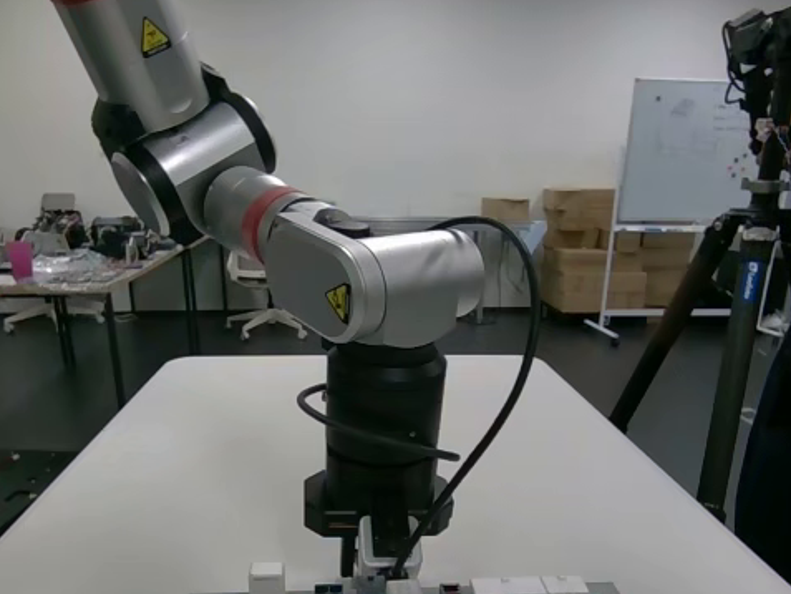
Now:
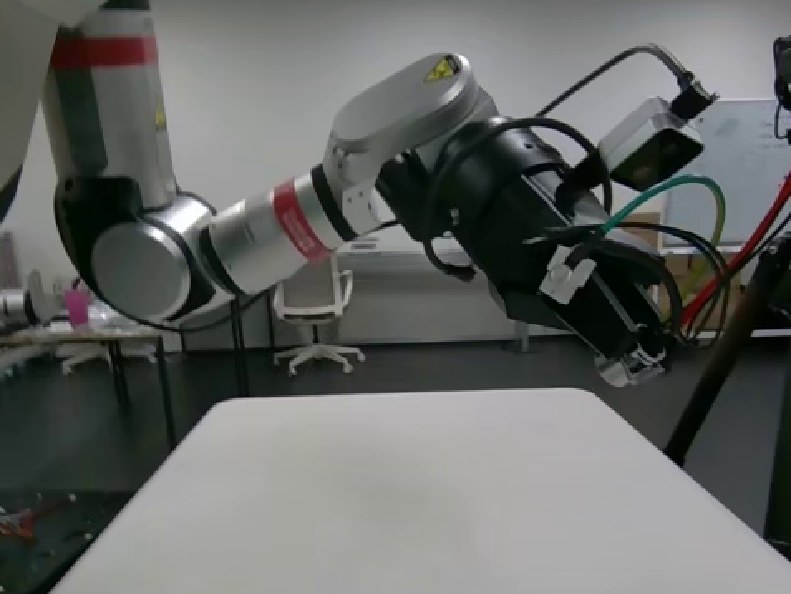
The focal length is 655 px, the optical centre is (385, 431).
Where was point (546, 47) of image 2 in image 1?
[510, 14]
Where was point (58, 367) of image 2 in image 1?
[1, 323]
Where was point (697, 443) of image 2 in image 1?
[639, 412]
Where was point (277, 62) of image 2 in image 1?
[235, 12]
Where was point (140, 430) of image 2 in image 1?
[86, 391]
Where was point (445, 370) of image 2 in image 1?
hidden
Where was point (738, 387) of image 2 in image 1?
[682, 363]
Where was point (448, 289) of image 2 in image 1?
hidden
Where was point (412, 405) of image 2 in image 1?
hidden
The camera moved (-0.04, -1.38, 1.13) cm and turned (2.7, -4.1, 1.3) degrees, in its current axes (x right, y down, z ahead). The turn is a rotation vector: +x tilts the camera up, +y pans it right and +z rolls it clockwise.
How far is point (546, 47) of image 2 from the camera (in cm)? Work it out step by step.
Same point in image 1: (510, 14)
Lens distortion: small
With the camera's turn undone = (510, 14) rotated by (-2.7, 4.1, -1.3) degrees = (546, 47)
Parallax in x = 546 - 546 = 0 px, too small to triangulate
Estimated depth ≈ 515.9 cm
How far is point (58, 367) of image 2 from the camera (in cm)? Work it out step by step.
Same point in image 1: (1, 323)
Lens distortion: small
With the camera's turn undone = (1, 323) rotated by (-2.7, 4.1, -1.3) degrees = (62, 366)
Parallax in x = 62 - 58 = 4 px, too small to triangulate
Estimated depth ≈ 493.0 cm
